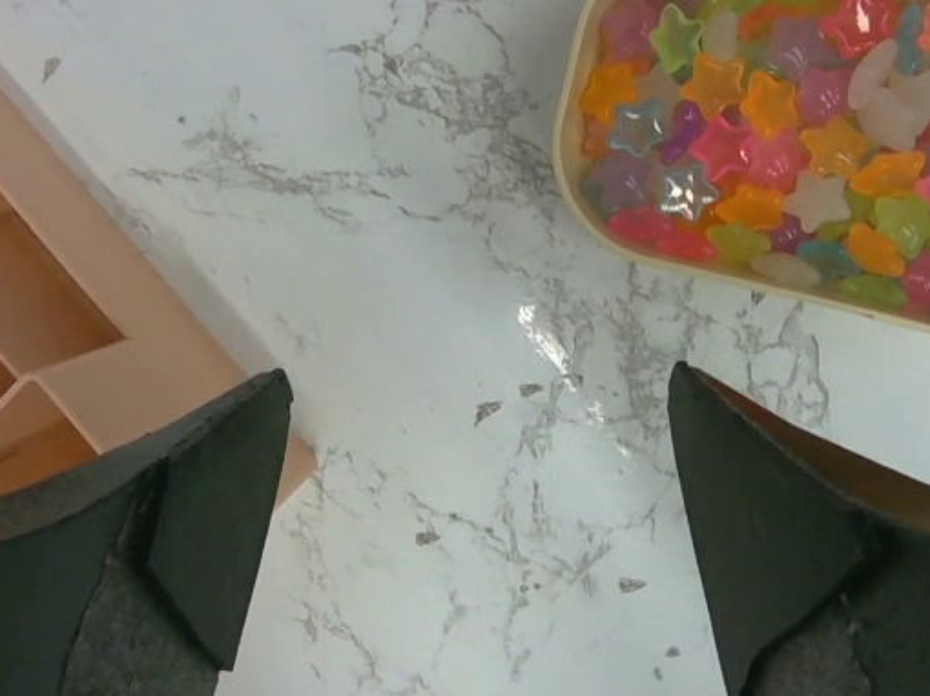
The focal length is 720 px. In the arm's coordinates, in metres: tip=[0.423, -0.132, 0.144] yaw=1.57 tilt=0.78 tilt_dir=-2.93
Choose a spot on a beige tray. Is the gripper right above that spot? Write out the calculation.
Beige tray: at (46, 347)
Where the gripper would land: (549, 301)
Offset right in the image ≈ -0.182 m
Offset up in the image ≈ -0.015 m
Image right, in the arm's axes = (cos(yaw), sin(yaw)) = (cos(1.57), sin(1.57)) = (0.001, 1.000)
Image up, in the arm's axes = (-sin(yaw), cos(yaw)) = (-1.000, 0.001)
Move = offset right × image right + offset up × image up = -0.182 × (0.001, 1.000) + (-0.015) × (-1.000, 0.001) = (0.015, -0.182) m
Goal = tip + move = (0.423, -0.132) + (0.015, -0.182) = (0.438, -0.314) m
Distance to move = √(0.015² + (-0.182)²) = 0.183 m
Lined up (within 0.02 m)? 0.183 ≥ 0.02, so no
